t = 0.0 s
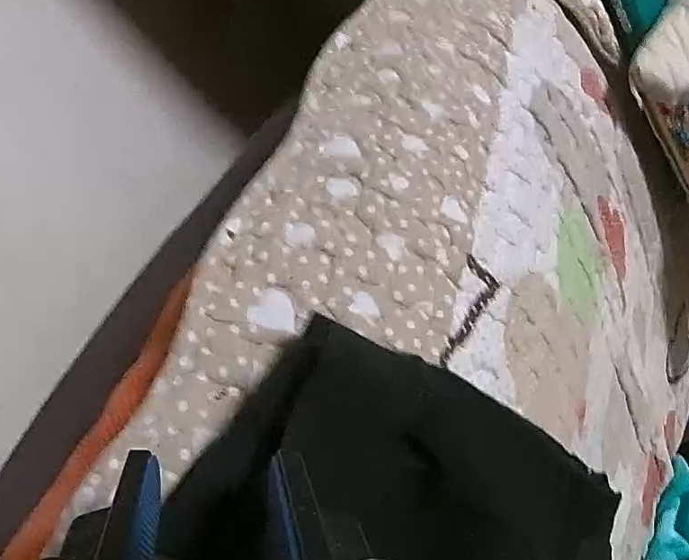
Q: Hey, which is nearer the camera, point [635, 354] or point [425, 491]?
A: point [425, 491]
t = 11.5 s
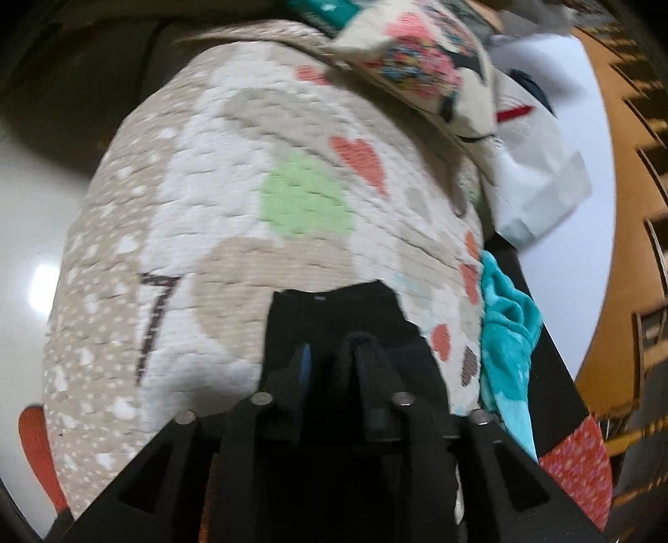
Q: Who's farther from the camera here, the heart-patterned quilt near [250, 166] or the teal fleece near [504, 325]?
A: the teal fleece
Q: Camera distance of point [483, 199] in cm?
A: 56.5 cm
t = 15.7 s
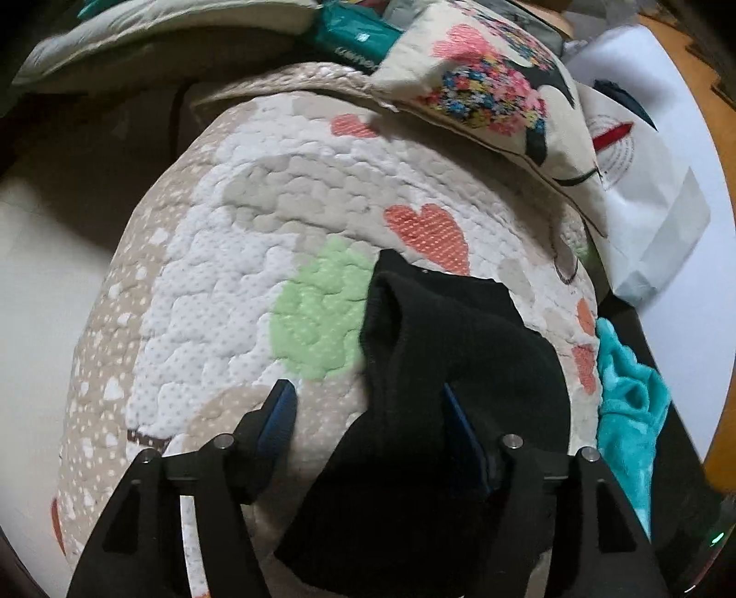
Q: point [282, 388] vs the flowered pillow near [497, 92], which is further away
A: the flowered pillow near [497, 92]
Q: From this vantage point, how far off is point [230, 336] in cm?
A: 12.4 cm
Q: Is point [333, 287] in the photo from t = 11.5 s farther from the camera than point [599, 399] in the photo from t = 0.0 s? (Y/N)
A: N
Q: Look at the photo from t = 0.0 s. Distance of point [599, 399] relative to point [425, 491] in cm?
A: 27.3 cm
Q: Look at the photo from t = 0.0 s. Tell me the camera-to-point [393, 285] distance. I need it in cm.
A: 22.2 cm
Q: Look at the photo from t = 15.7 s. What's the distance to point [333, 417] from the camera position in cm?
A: 13.1 cm
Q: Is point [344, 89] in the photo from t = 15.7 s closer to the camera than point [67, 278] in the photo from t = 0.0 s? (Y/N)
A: Y
